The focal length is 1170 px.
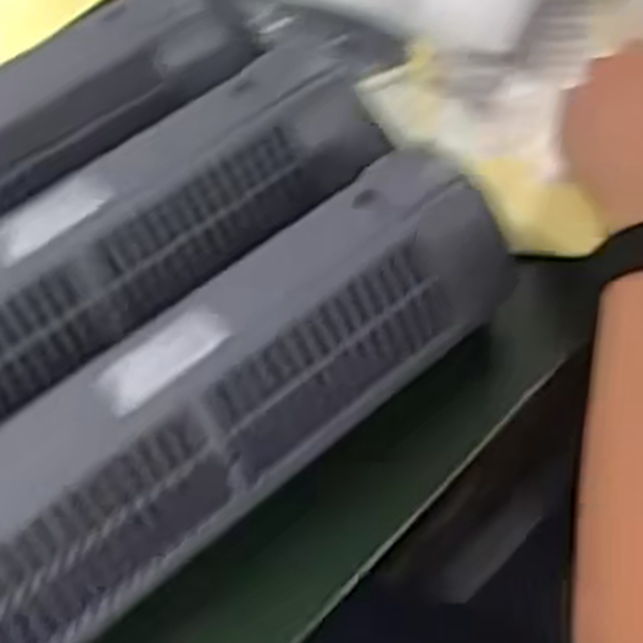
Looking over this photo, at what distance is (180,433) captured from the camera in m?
0.432

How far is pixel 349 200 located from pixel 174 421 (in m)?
0.118

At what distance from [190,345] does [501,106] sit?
0.858 feet

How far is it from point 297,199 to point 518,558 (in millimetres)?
202

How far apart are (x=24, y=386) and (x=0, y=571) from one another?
0.308 ft

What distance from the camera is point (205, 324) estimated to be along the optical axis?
44.3 centimetres

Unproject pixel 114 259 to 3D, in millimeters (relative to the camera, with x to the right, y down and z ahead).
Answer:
(-87, -26, 484)

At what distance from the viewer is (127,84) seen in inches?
21.72

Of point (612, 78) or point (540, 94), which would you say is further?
point (540, 94)

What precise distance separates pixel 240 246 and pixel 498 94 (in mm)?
192

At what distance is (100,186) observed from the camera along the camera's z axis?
1.593 ft

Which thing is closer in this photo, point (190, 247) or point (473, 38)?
point (190, 247)

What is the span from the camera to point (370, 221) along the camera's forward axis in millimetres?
473

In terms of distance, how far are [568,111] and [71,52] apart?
0.236 metres

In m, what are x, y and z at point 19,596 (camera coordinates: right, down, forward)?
(-0.103, 0.093, 0.406)

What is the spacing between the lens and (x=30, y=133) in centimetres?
53.2

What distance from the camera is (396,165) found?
497mm

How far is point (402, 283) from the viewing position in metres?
0.473

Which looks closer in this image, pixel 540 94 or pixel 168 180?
pixel 168 180

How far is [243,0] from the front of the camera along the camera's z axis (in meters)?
0.667

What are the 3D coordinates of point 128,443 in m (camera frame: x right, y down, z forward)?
(-0.069, 0.043, 0.423)
